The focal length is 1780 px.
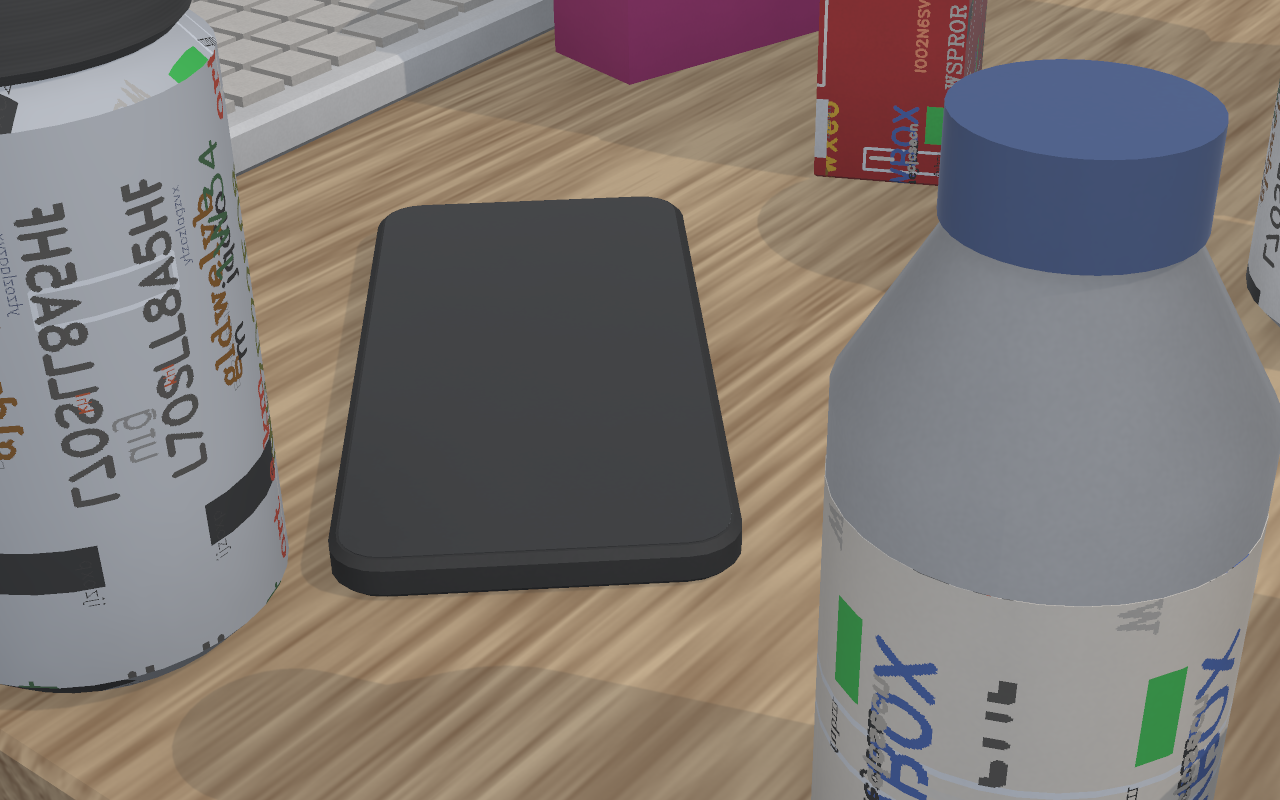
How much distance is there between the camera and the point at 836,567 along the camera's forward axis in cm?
21.5

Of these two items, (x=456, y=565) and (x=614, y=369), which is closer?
(x=456, y=565)

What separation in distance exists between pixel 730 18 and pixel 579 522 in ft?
0.89

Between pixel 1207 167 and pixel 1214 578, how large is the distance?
4.6 cm

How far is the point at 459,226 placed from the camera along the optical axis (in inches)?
16.88

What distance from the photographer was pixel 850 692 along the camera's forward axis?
21.8 centimetres

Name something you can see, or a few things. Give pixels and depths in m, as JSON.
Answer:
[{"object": "phone", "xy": [533, 405], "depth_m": 0.355}]

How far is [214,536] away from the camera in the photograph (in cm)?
28.6

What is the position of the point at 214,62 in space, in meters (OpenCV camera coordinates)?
(-0.064, -0.050, 0.266)

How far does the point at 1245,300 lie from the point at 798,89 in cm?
16.7

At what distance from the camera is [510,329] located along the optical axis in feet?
1.26

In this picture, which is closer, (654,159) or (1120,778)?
(1120,778)

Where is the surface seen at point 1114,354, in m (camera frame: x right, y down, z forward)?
(0.050, -0.005, 0.188)

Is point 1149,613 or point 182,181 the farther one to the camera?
point 182,181

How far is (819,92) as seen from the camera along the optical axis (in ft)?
1.51

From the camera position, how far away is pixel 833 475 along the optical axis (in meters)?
0.21

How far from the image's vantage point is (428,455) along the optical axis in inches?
13.35

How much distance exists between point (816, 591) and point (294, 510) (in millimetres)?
101
